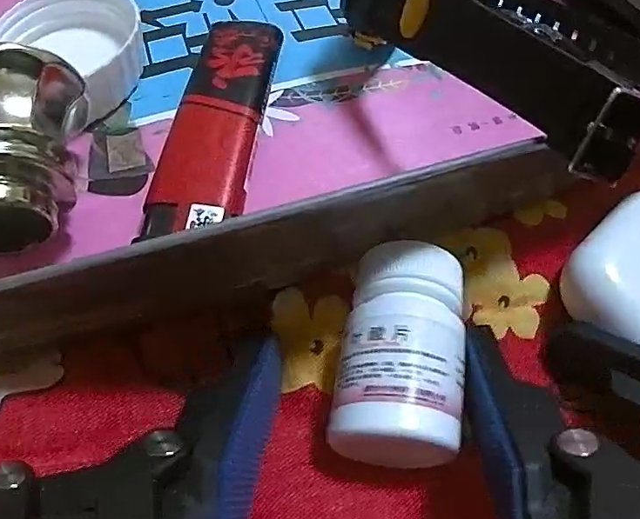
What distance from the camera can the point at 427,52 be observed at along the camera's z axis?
0.122 meters

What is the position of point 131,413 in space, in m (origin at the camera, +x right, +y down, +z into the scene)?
(-0.042, 0.034, 0.110)

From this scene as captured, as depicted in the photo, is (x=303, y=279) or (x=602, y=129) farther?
(x=303, y=279)

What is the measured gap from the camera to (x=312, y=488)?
0.105m

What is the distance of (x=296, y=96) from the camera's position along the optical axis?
147 millimetres

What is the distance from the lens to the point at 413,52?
12.5cm

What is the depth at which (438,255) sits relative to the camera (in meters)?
0.116

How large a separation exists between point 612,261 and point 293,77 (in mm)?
104

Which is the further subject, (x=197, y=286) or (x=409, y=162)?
(x=409, y=162)

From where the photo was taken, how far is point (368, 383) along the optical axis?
98 millimetres

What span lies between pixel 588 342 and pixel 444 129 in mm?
71

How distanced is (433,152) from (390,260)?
0.139 feet

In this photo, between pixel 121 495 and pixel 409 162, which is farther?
pixel 409 162

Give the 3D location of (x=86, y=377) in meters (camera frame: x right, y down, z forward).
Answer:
(-0.053, 0.028, 0.111)

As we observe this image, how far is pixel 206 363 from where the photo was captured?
0.120 meters

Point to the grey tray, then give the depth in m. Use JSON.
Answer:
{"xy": [171, 282], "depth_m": 0.101}

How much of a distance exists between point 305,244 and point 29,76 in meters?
0.069

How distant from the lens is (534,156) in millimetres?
111
